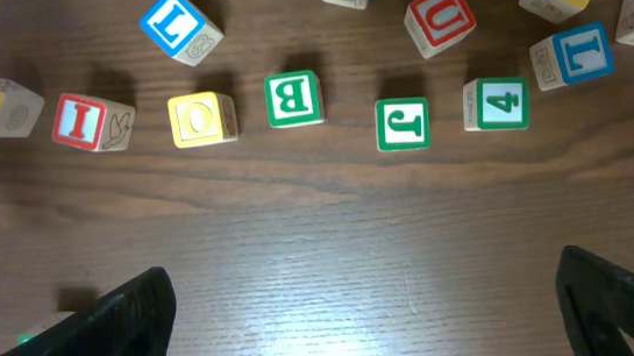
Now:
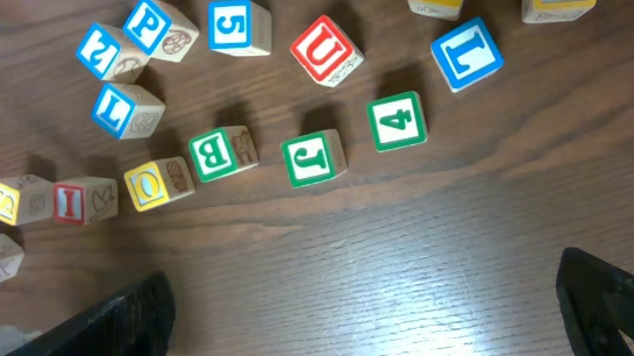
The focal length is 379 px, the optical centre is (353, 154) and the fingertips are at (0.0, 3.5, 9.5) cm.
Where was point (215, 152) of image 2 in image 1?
[295, 96]
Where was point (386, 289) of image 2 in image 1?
[434, 273]
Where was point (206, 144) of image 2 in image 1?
[286, 85]
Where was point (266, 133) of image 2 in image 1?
[341, 90]
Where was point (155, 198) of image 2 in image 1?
[204, 135]
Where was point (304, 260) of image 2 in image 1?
[351, 233]
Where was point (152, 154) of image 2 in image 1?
[196, 86]
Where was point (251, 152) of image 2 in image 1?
[321, 108]
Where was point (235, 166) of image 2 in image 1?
[316, 116]
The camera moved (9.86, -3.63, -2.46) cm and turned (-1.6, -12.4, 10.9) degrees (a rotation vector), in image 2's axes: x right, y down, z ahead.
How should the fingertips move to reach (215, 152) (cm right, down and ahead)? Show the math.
Same point in image 1: (295, 96)
Lens distortion: small
Corrected for the turn = (295, 96) rotated by (1.6, 12.4, -10.9) degrees = (366, 90)
Shift in x = 366 - 215 = 151 px
Pixels from centre = 366 - 353 = 13 px
Depth = (focal length · move right - pixels from centre · move ahead) / shift = (379 · 9.86 - 13 · (-2.46)) / 151 = (3736.94 - (-31.98)) / 151 = 3768.92 / 151 = 25.0 cm
Right of the camera = (x - centre x) · depth / focal length = (215 - 353) · 25.0 / 379 = -9.1 cm
Down from the camera = (y - centre y) · depth / focal length = (152 - 154) · 25.0 / 379 = -0.1 cm
From the fingertips = (right, down, depth) - fingertips = (-9.1, -0.1, 25.0) - (0.0, 3.5, 9.5) = (-9.1, -3.6, 15.5) cm
Between the fingers? no
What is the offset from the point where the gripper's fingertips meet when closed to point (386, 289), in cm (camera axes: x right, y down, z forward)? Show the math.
Same point in image 1: (434, 273)
Lens distortion: small
Corrected for the turn = (434, 273) rotated by (1.6, 12.4, -10.9) degrees = (546, 244)
Shift in x = 546 - 386 = 160 px
Pixels from centre = 546 - 353 = 193 px
Depth = (focal length · move right - pixels from centre · move ahead) / shift = (379 · 9.86 - 193 · (-2.46)) / 160 = (3736.94 - (-474.78)) / 160 = 4211.72 / 160 = 26.3 cm
Right of the camera = (x - centre x) · depth / focal length = (386 - 353) · 26.3 / 379 = 2.3 cm
Down from the camera = (y - centre y) · depth / focal length = (289 - 154) · 26.3 / 379 = 9.4 cm
From the fingertips = (right, down, depth) - fingertips = (2.3, 9.4, 26.3) - (0.0, 3.5, 9.5) = (2.3, 5.9, 16.8) cm
Between the fingers? no
